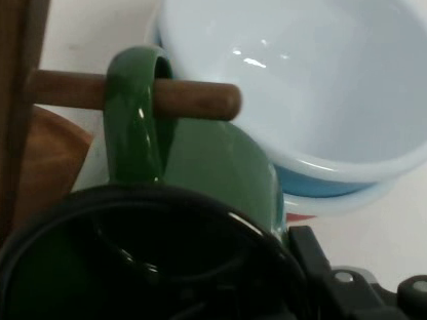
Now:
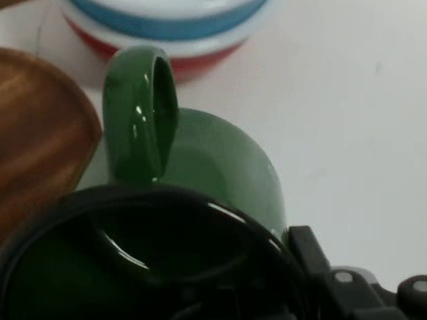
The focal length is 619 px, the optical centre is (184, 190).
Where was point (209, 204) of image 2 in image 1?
moved
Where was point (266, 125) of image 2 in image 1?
hidden
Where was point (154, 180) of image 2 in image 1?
moved
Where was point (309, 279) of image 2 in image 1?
on the gripper
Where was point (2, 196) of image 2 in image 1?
hidden
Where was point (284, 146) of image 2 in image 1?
out of view
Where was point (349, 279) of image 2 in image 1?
on the gripper
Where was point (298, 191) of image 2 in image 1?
out of view
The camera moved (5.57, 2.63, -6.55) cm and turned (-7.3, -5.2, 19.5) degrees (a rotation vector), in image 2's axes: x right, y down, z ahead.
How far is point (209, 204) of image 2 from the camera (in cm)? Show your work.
In image 1: it moved, so can't triangulate
Depth ≈ 14.5 cm
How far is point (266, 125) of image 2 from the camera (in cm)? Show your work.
In image 1: hidden, so can't triangulate
Depth ≈ 37.1 cm
